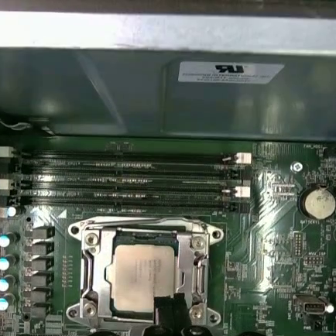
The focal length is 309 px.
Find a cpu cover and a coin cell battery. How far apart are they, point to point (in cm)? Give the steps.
Cpu cover: pixel (145, 229), depth ≈ 20.2 cm
Coin cell battery: pixel (317, 203), depth ≈ 19.8 cm
Offset in the image plane ≈ 11.3 cm
Depth offset = 20.2 - 19.8 = 0.4 cm
Distance = sqrt(offset in the image plane^2 + depth offset^2) = sqrt(11.3^2 + 0.4^2) = 11.3 cm
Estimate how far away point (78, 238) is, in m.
0.204
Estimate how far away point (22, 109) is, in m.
0.157
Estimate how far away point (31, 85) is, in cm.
11.7
